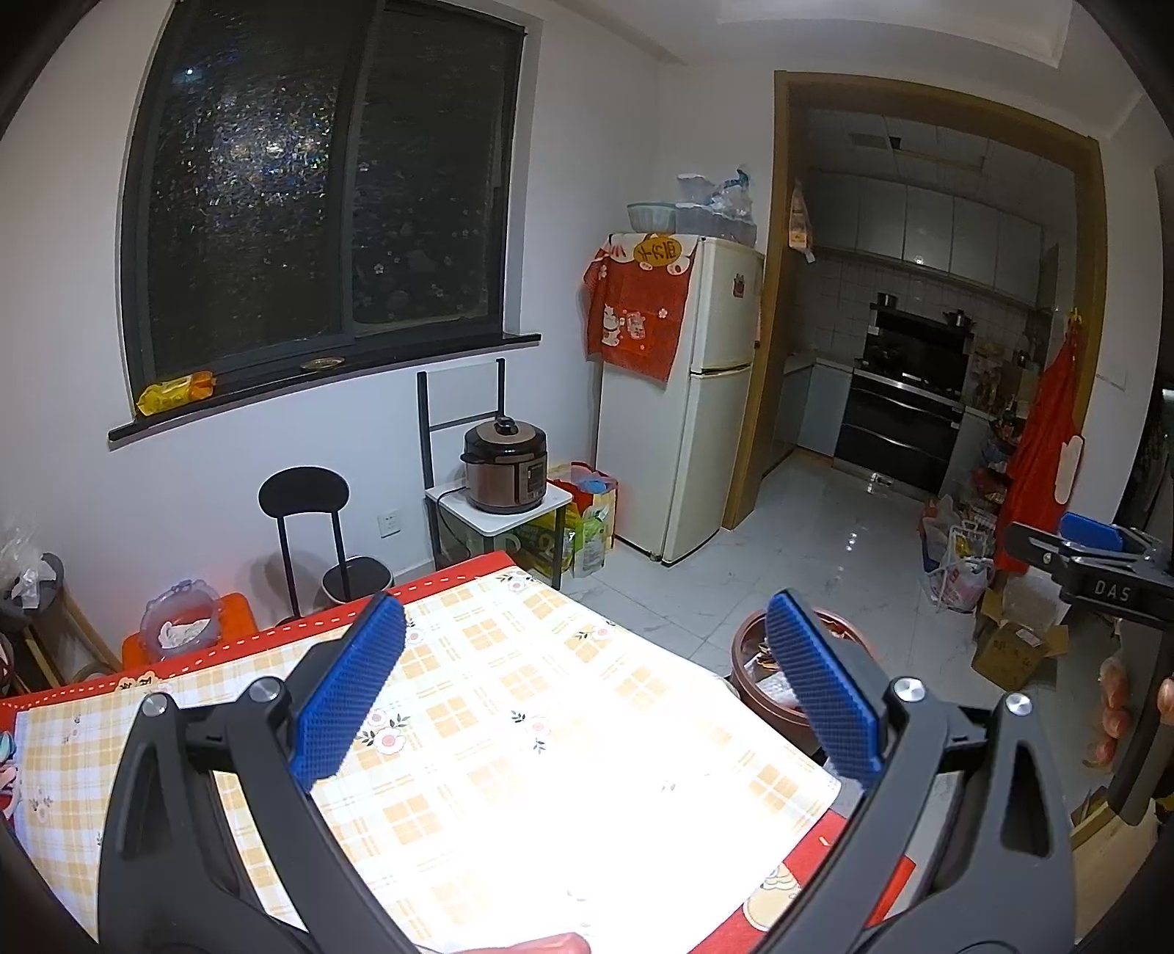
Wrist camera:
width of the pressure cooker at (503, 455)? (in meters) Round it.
roughly 0.25 m
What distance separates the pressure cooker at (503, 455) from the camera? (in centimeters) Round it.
roughly 135 cm
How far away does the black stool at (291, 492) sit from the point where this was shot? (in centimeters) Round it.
roughly 91 cm
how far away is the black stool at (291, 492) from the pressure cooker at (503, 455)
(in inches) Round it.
roughly 25 in
